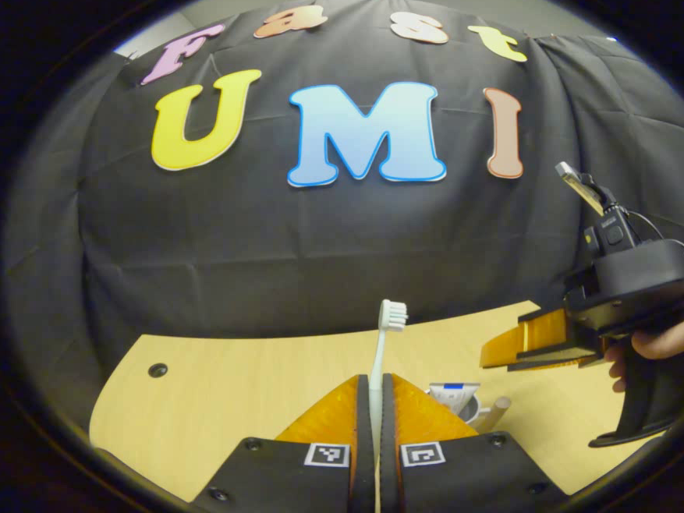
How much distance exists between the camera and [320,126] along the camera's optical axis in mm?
558

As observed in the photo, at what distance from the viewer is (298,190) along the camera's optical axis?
1.951 ft

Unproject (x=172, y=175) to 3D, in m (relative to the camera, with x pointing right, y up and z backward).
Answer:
(-0.481, 0.252, -0.535)

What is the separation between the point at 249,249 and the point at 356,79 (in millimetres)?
605

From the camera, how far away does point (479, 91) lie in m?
0.511

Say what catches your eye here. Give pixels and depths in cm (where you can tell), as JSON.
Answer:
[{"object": "short beige stub", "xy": [495, 413], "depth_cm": 23.9}, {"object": "white toothbrush", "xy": [390, 316], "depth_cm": 14.7}, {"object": "toothpaste", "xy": [453, 392]}]

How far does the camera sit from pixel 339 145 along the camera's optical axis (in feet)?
1.860

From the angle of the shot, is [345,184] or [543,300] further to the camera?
[543,300]

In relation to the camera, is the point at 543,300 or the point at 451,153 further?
the point at 543,300

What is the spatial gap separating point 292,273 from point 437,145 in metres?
0.547

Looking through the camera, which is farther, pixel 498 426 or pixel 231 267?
pixel 231 267

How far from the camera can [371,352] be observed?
53.5 centimetres

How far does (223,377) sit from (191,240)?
404 mm

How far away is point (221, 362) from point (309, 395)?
23.9cm

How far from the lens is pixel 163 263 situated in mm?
588

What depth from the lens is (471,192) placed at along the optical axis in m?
0.597

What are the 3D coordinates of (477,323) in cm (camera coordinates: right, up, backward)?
(38.3, -22.1, -60.4)

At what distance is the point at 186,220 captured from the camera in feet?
1.877
